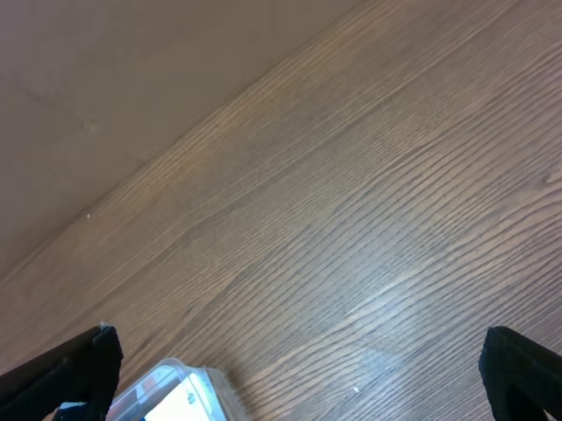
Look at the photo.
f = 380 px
Tell me which of pixel column 177, row 152 and pixel column 460, row 384 is more distant from the lens.
Answer: pixel column 177, row 152
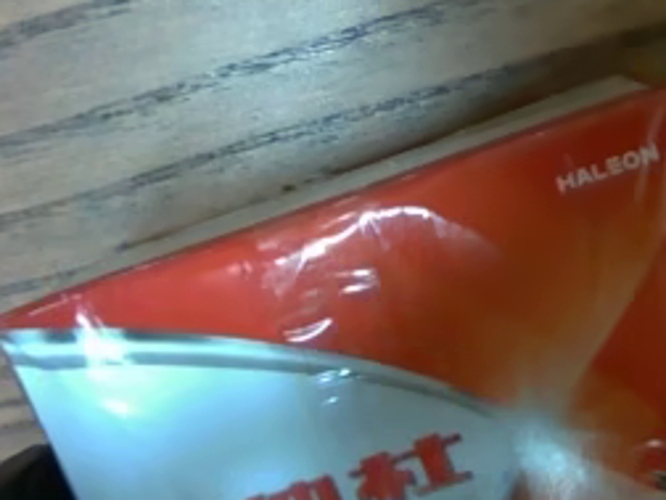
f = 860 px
Tell me which of pixel column 455, row 162 and pixel column 500, row 43 is more distant from the lens.
Answer: pixel column 500, row 43
